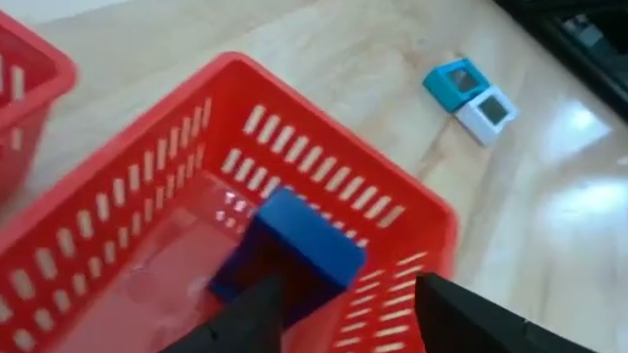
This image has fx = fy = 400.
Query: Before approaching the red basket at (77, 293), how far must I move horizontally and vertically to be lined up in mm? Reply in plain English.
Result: Lining up the fingers on the red basket at (77, 293) means moving them 87 mm to the left and 12 mm down.
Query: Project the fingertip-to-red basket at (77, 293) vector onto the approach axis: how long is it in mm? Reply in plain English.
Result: The forward offset of the red basket at (77, 293) from the gripper's fingertips along the gripper's axis is 15 mm.
